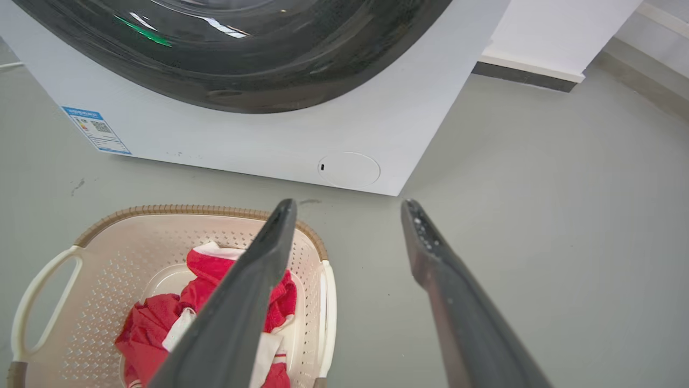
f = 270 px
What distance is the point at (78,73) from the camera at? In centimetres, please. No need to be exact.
37 cm
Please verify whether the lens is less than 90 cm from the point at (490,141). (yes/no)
yes
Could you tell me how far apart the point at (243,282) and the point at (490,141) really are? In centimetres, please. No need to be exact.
78 cm
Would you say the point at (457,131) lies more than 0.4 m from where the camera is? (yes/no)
yes
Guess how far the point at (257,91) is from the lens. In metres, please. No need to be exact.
0.31 m
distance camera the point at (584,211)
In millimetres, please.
606 mm
